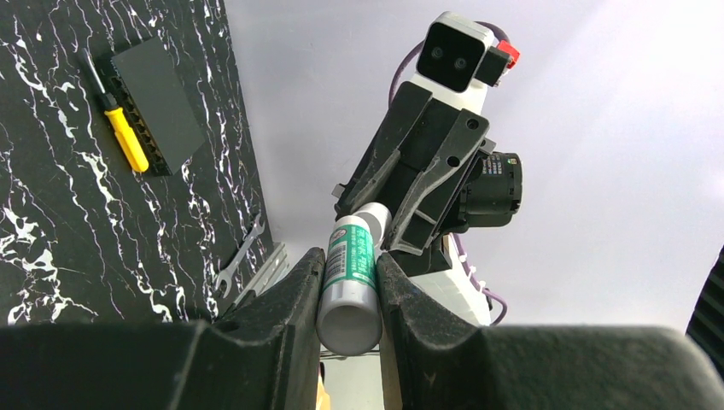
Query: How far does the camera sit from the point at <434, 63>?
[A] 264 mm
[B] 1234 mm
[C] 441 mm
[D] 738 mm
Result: A
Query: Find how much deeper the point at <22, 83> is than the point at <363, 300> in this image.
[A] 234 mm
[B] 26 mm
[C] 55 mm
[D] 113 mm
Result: A
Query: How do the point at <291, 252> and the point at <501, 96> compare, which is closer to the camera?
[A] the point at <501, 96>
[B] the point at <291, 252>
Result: A
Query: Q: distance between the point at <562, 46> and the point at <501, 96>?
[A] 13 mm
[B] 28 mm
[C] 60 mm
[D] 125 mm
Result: D
